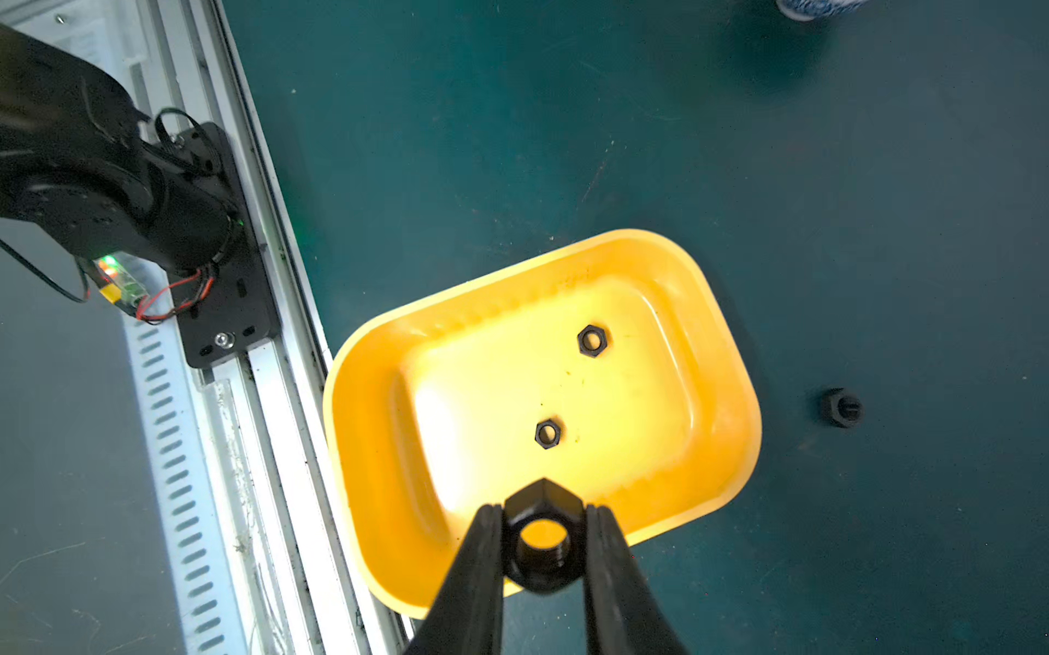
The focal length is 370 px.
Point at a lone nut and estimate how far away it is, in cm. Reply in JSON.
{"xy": [841, 406], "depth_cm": 27.9}
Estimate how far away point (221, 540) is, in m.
0.27
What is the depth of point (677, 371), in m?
0.29
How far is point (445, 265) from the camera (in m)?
0.32
